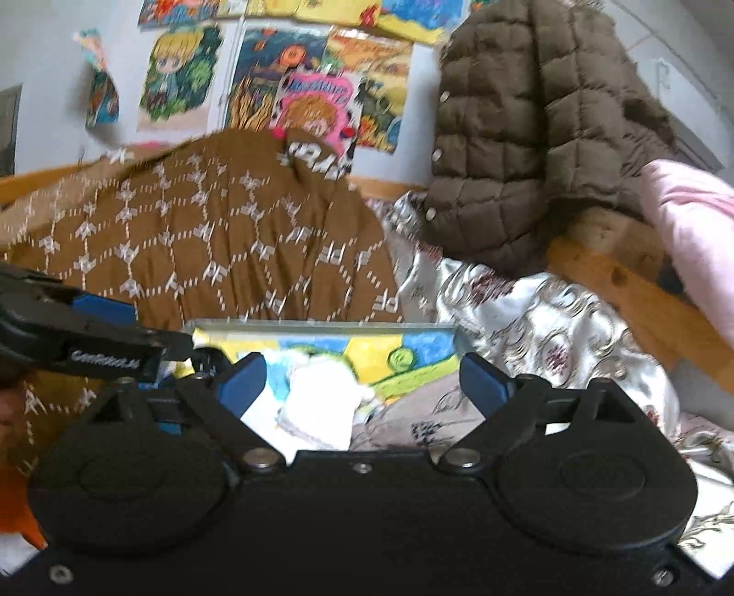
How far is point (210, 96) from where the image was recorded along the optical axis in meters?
0.825

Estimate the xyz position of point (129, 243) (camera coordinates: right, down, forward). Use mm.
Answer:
(-311, -53, 368)

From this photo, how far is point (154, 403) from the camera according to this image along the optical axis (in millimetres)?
80

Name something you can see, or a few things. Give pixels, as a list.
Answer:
- beige cloth [427,408]

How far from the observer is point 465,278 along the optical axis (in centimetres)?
54.1

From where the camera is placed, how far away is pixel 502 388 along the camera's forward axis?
0.103m

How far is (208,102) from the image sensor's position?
831 millimetres

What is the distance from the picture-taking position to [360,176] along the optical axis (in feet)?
3.132

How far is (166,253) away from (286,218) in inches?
6.71

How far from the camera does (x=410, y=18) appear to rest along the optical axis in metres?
0.783

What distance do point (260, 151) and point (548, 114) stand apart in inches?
20.05

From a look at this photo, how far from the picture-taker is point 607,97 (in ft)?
1.160

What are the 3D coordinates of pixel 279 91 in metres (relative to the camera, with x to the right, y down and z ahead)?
(-0.249, -0.552, 0.845)

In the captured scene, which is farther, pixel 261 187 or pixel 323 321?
pixel 261 187

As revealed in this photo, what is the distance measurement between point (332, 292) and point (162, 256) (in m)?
0.225

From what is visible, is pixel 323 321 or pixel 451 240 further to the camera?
pixel 451 240

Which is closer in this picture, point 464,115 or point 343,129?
point 464,115

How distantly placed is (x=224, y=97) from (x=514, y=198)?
838 millimetres
